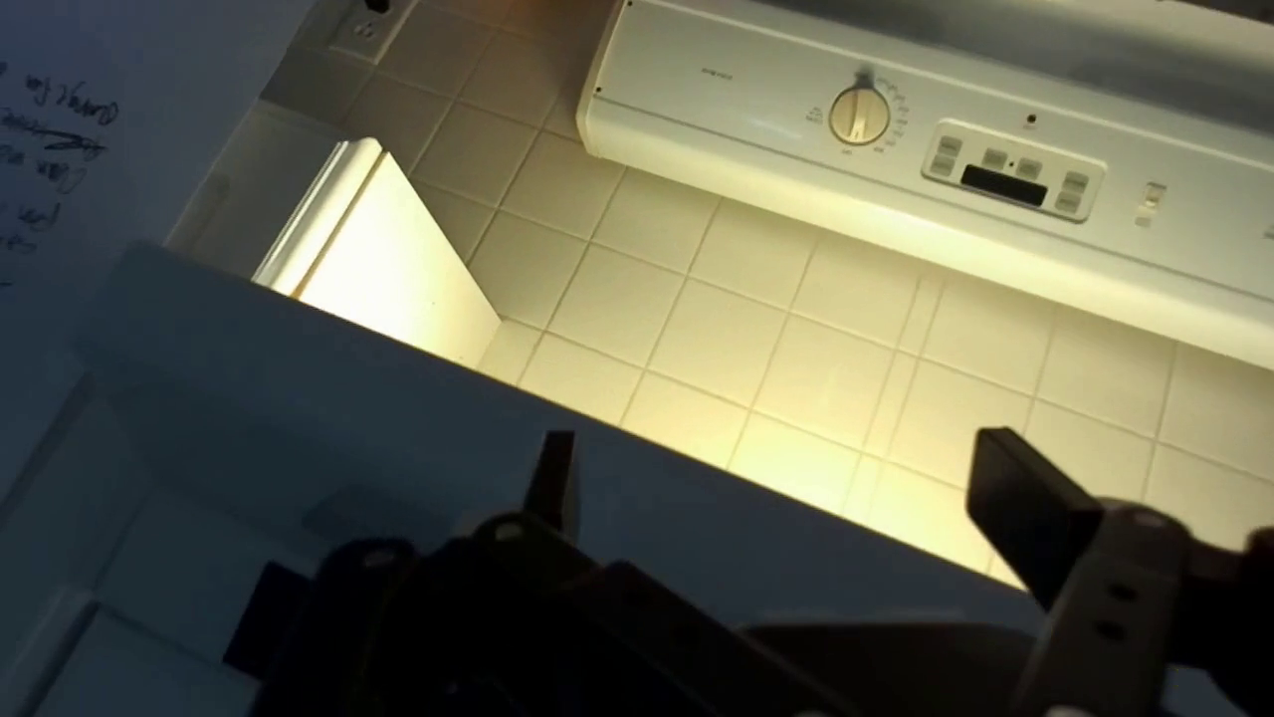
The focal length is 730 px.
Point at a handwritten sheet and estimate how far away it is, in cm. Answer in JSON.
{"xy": [56, 188], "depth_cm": 43.9}
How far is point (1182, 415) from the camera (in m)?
0.730
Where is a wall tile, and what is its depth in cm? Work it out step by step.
Location: (718, 368)
Opposite edges: (668, 321), (768, 361)
Apparent size = √((768 - 668)² + (361 - 321)²) = 108 px
Real size ≈ 11.6 cm
Depth = focal length × real size / apparent size = 730 × 11.6 / 108 = 78.4 cm
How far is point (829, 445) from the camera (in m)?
0.747
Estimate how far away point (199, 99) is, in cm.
45.6
